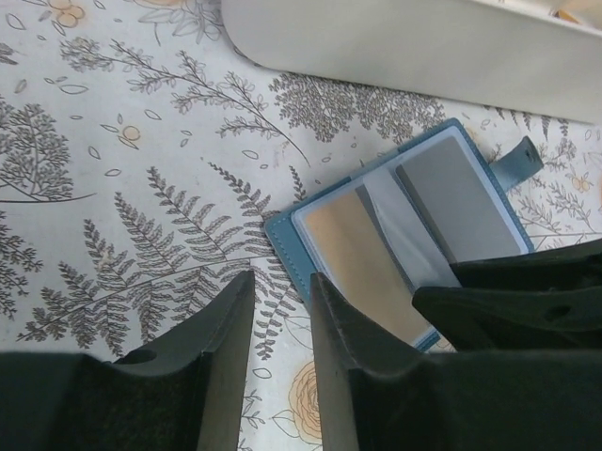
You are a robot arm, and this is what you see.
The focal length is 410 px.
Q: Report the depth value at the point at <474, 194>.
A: Approx. 25.3 centimeters
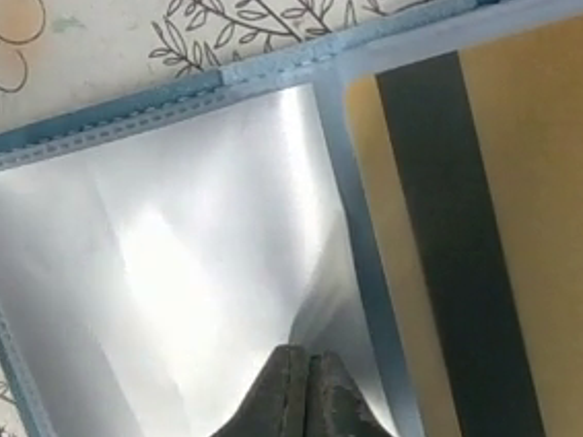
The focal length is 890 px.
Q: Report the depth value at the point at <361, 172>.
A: Approx. 13.1 centimeters
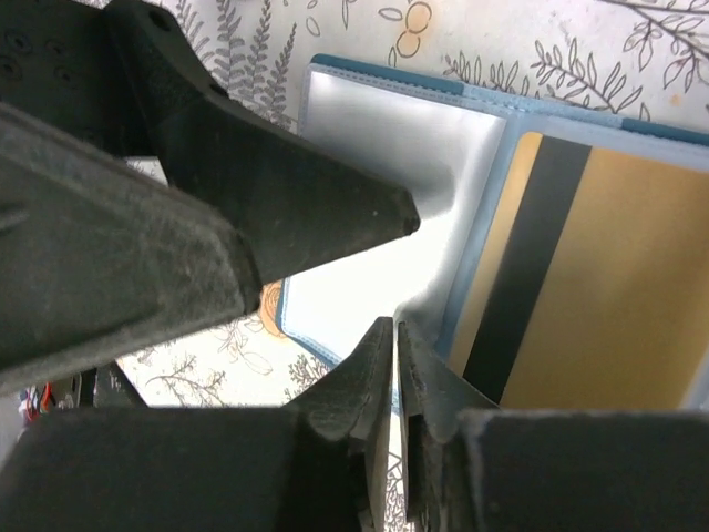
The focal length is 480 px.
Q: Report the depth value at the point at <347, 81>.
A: Approx. 16.1 centimeters
